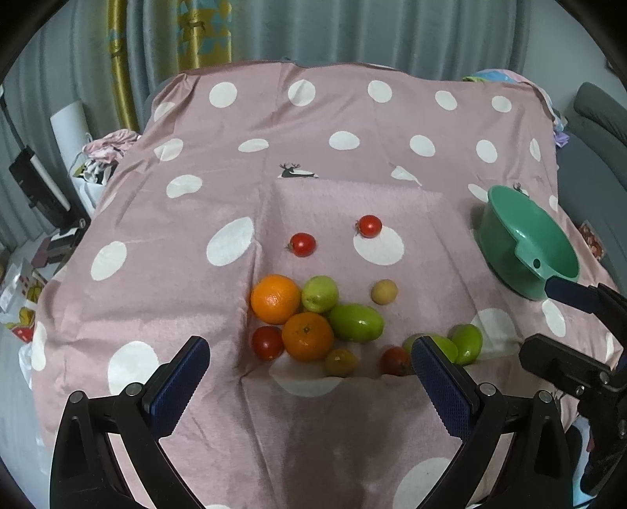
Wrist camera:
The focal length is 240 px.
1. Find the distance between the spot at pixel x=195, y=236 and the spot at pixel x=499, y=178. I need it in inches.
Straight line: 27.3 in.
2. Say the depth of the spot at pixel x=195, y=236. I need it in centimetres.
The depth is 29.2 cm.
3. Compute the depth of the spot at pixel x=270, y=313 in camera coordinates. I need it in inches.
Roughly 8.0 in from the viewpoint.
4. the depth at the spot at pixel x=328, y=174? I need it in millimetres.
The spot at pixel x=328, y=174 sits about 404 mm away.
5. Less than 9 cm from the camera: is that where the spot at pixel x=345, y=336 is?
No
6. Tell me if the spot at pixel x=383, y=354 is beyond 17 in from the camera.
No
